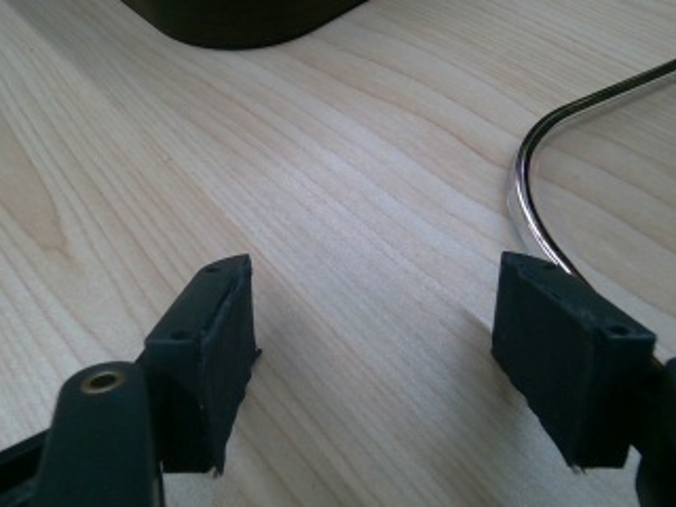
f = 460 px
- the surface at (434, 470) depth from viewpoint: 9cm.
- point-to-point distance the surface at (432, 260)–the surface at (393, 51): 9cm.
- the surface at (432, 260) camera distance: 12cm.
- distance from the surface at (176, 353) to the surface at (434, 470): 6cm.
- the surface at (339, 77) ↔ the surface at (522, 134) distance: 6cm.
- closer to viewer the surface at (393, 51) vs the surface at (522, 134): The surface at (522, 134).
